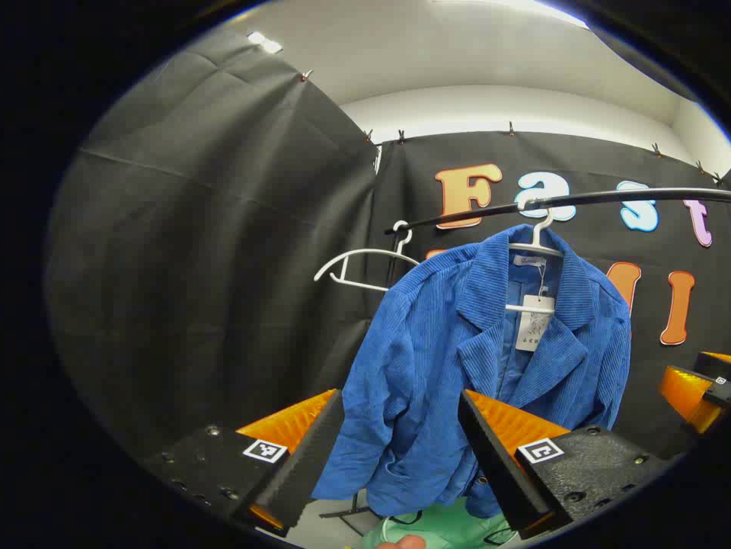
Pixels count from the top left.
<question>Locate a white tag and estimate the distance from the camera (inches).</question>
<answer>(534, 324), 10.7 inches</answer>
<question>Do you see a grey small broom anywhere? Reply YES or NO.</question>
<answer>NO</answer>
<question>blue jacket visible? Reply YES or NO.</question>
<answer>YES</answer>
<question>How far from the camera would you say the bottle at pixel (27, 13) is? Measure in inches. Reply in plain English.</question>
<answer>I can't find the bottle in this picture.</answer>
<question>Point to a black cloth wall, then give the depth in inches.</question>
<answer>(223, 252), 22.7 inches</answer>
